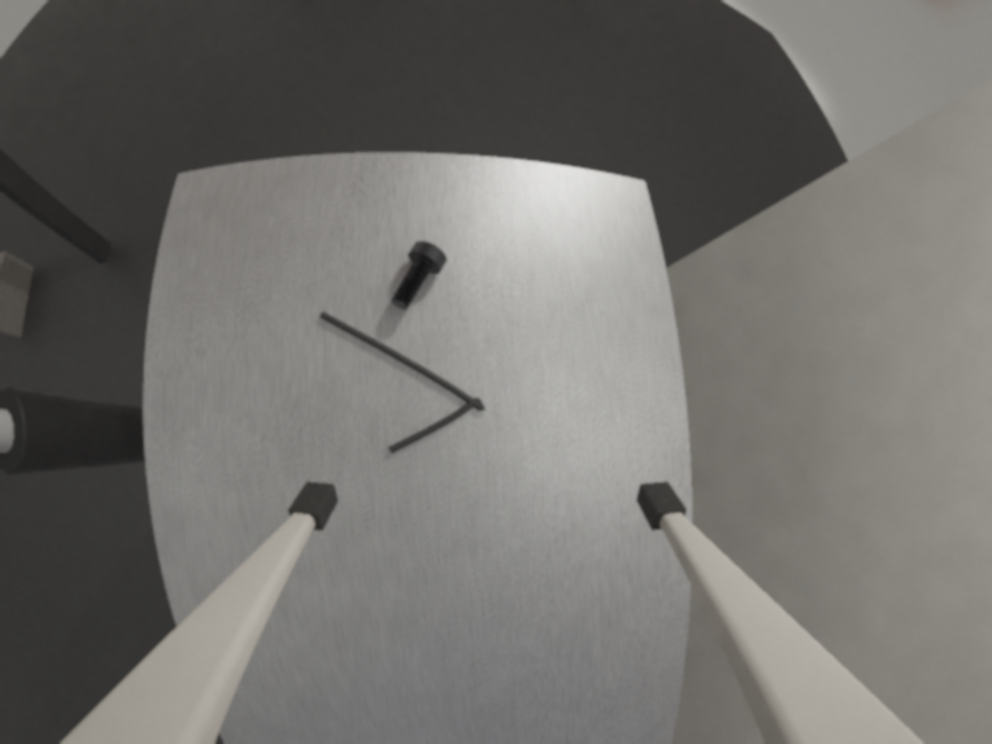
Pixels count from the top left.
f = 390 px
In the photo, the bolt is found to the left of the gripper.
Relative to the jaws, the side-to-side position of the spot at [163, 512] is 27.2 centimeters left.
The straight-line distance between the gripper tips and the spot at [304, 445] is 21.6 centimeters.
From the fingertips, the distance to the spot at [464, 409] comes to 19.1 centimeters.
The approach depth from the fingertips to the bolt is about 20.9 centimeters.
Counting only the direction the gripper points, the spot at [163, 512] is ahead of the jaw tips by 9.2 centimeters.
In the wrist camera image, the vertical offset of the bolt from the gripper's pointing line is 5.5 centimeters up.
